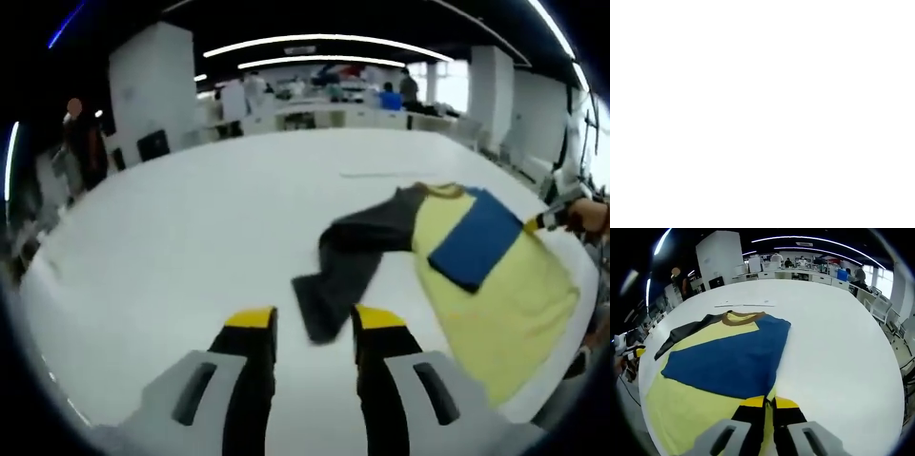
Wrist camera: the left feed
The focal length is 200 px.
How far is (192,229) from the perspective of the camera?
0.331m

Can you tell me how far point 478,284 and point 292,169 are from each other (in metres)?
0.481

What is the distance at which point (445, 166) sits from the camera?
525mm

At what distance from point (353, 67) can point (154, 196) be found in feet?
21.562

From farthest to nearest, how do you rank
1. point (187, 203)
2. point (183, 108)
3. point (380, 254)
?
point (183, 108)
point (187, 203)
point (380, 254)

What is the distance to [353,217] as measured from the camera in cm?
29.3

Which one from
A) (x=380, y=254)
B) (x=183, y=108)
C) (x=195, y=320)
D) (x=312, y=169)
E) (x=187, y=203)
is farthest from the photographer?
(x=183, y=108)

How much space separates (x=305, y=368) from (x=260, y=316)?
0.104 metres

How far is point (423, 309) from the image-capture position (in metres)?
0.186

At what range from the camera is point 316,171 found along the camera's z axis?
19.36 inches

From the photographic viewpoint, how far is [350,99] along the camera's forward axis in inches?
192.82

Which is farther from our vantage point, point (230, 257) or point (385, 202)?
point (385, 202)

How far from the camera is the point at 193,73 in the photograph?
2.124 meters

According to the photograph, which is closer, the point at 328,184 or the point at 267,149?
the point at 328,184

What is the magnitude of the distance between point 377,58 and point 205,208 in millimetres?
6857

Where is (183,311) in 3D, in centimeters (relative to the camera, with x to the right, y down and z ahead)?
(-15.9, 11.0, 19.5)

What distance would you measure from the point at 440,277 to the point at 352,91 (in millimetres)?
6050

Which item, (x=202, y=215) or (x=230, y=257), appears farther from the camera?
(x=202, y=215)

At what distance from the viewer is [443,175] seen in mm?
470

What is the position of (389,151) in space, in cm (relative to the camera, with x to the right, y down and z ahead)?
(26.5, -24.4, 62.5)

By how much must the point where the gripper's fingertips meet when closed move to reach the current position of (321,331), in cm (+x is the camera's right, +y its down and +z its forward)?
(1.2, 5.7, 5.5)

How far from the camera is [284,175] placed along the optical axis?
0.490 meters

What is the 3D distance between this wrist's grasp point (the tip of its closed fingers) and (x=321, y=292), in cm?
9.1

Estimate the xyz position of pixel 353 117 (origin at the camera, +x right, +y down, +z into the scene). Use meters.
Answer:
(0.476, -1.203, 2.074)

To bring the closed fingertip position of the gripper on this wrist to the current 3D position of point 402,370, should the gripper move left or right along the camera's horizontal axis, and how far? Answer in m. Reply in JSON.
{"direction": "right", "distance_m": 0.031}

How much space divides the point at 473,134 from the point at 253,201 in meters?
2.762

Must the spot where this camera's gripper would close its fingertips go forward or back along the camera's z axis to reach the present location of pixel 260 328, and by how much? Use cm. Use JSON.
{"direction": "back", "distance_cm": 4.0}
